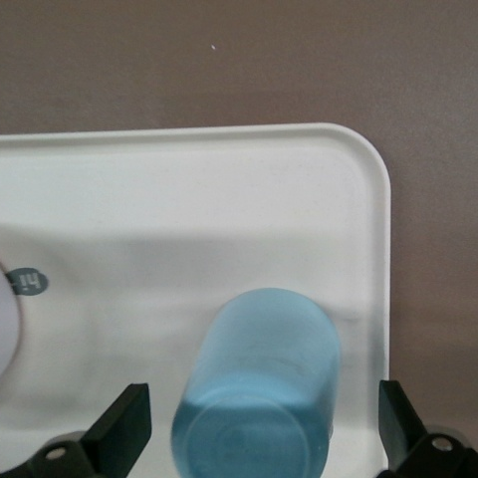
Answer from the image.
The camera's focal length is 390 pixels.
### What lateral and vertical jog brings the TCP onto the line toward the tray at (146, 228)? A rough figure will do.
Shift 7 cm to the left and 7 cm up.

### How far in front of the tool tip does the tray sit along the gripper's axis, ignoring sideways offset? A rough figure will do.
The tray: 5 cm.

### From the wrist camera view, how far is the light blue cup from the fingertips? A rough figure will do.
Close to 5 cm.

